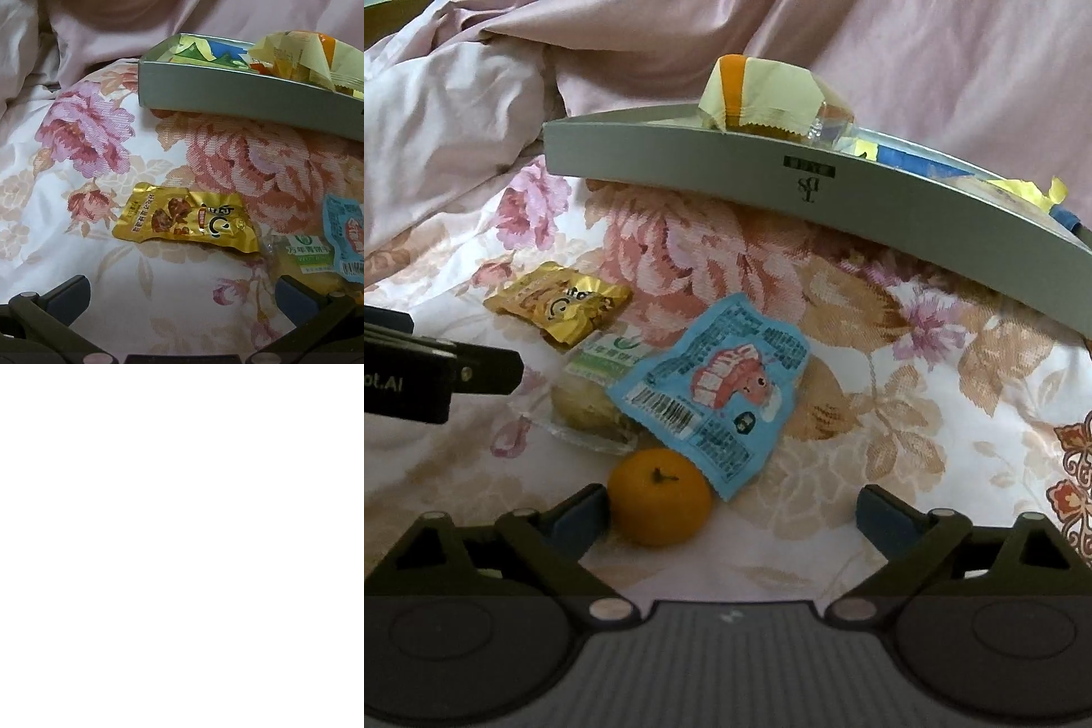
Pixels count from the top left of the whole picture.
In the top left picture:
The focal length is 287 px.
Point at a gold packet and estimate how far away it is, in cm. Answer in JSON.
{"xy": [185, 218], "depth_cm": 20.7}
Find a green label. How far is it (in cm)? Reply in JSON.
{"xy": [303, 257], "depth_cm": 17.0}
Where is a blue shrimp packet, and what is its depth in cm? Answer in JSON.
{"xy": [351, 239], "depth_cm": 18.7}
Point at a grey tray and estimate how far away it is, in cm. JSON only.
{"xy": [295, 109], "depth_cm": 18.8}
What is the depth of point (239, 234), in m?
0.192
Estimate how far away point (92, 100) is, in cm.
24.6
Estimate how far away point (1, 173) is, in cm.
23.9
